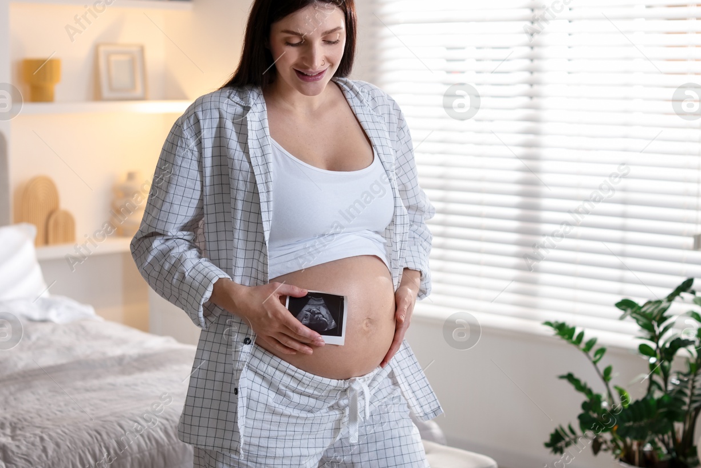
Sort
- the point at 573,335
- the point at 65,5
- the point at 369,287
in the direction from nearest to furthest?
the point at 369,287, the point at 573,335, the point at 65,5

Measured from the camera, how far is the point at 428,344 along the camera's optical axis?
143 inches

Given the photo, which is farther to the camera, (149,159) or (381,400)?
(149,159)

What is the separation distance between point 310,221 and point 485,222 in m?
2.13

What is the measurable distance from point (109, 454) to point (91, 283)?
235cm

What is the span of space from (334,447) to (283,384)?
0.14 m

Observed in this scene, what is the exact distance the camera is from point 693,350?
291 centimetres

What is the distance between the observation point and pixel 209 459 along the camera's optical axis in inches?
53.0

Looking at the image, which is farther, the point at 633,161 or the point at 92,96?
the point at 92,96

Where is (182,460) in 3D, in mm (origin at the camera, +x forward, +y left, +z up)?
(2196, 422, -568)

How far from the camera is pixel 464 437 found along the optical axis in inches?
139

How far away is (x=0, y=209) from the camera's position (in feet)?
12.0

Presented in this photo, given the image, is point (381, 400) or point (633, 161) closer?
point (381, 400)

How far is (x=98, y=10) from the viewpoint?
4.13m

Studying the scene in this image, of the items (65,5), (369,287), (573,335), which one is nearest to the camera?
(369,287)

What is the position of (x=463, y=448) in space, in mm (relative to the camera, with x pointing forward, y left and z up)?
(3531, -456, -864)

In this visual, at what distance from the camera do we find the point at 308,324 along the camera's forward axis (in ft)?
4.49

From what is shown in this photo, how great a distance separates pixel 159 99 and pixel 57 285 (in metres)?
1.12

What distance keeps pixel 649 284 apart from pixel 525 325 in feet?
1.65

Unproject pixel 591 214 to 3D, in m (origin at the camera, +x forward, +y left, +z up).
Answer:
(3.14, -0.87, 0.07)

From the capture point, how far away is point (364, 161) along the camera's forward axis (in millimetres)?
1479

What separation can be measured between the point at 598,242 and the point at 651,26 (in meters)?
0.77

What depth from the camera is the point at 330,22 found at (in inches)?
55.4
